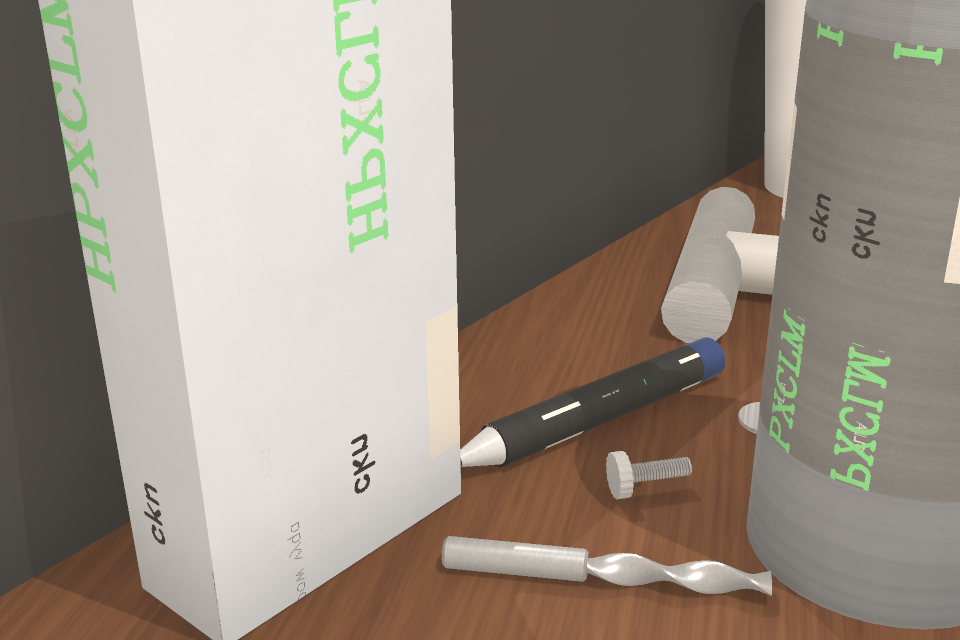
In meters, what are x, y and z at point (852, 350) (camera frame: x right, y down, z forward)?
(0.089, 0.007, 0.272)

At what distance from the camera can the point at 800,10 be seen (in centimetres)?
53.7

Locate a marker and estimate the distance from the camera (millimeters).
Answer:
(593, 404), 378 millimeters

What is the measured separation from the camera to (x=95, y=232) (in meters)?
0.26

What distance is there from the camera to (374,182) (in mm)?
284

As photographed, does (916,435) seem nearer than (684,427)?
Yes

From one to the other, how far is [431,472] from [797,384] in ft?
0.36

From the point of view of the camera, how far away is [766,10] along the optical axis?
562 mm

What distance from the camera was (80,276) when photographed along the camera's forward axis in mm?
305

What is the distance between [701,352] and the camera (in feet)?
1.33

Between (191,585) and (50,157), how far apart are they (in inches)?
4.52

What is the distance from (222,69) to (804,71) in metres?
0.13

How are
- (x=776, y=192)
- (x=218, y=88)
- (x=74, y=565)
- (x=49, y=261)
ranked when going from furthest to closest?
1. (x=776, y=192)
2. (x=74, y=565)
3. (x=49, y=261)
4. (x=218, y=88)

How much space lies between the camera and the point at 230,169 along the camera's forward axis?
249 millimetres

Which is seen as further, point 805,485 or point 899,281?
point 805,485

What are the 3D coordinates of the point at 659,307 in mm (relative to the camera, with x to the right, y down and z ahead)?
(74, -5, 472)

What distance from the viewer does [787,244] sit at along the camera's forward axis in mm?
287

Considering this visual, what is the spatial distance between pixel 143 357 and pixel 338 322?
4.9cm
